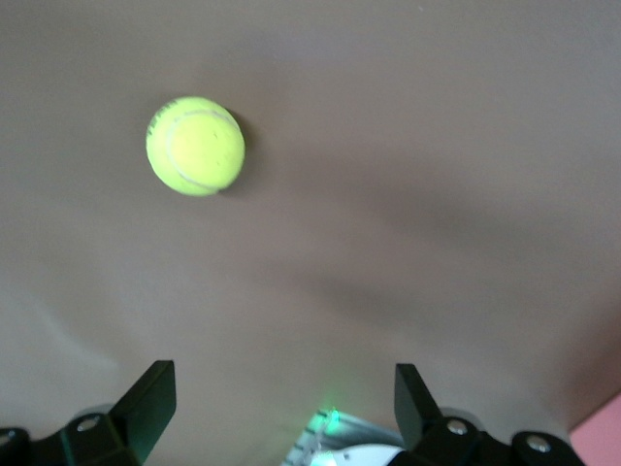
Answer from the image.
The width across the tennis ball works out to 65 mm.
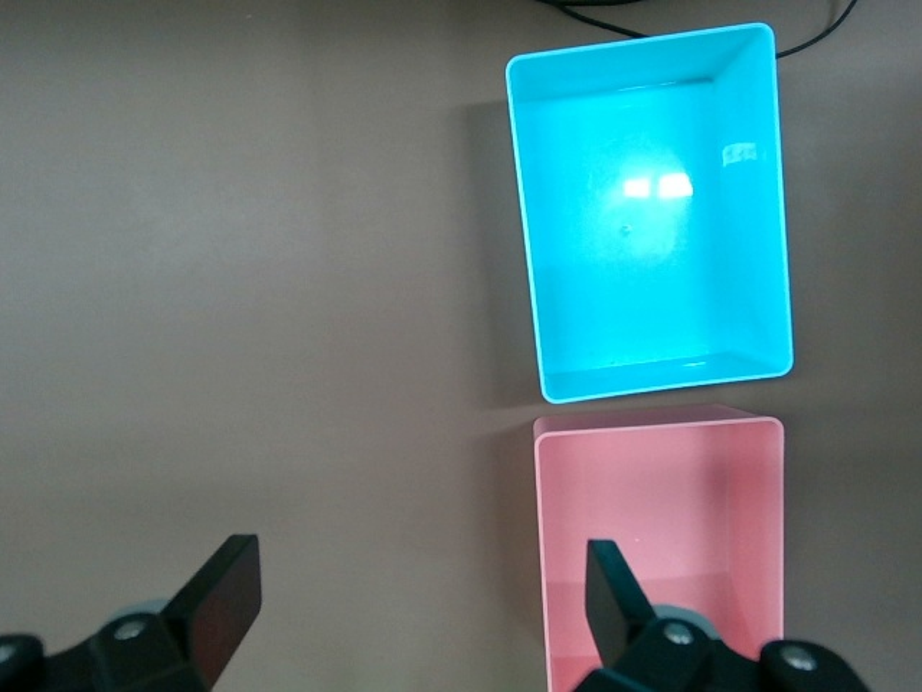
The width across the blue bin works out to 250 mm.
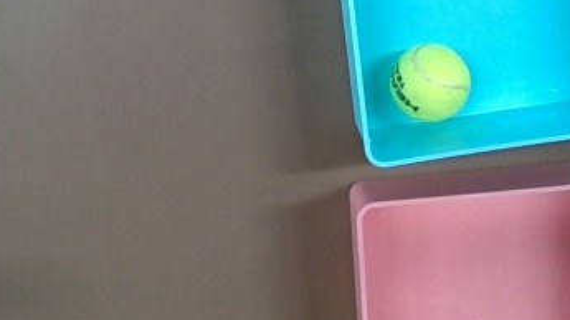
The width across the yellow-green tennis ball works out to 64 mm.
